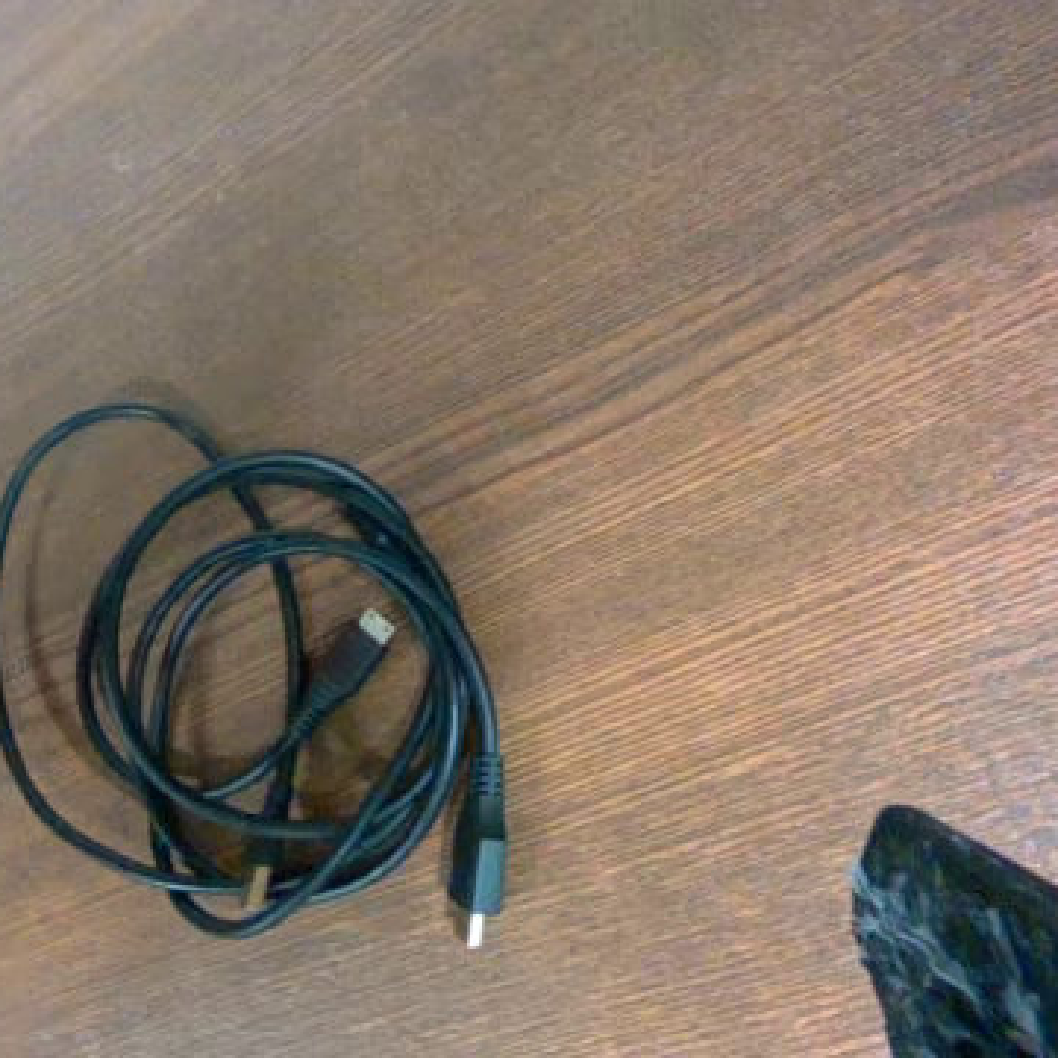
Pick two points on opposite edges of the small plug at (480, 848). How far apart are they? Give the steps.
Real size ~ 5.5 cm
Opposite edges: (469, 944), (492, 757)
Apparent size = sqrt((492 - 469)**2 + (944 - 757)**2) = 188 px
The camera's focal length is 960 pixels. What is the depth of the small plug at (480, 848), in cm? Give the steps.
Distance = focal length * real size / apparent size = 960 * 5.5 / 188 = 28.1 cm
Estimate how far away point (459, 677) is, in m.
0.28
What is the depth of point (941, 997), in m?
0.08
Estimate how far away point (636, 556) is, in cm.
28.2
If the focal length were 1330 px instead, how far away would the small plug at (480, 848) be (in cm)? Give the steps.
Distance = focal length * real size / apparent size = 1330 * 5.5 / 188 = 38.9 cm
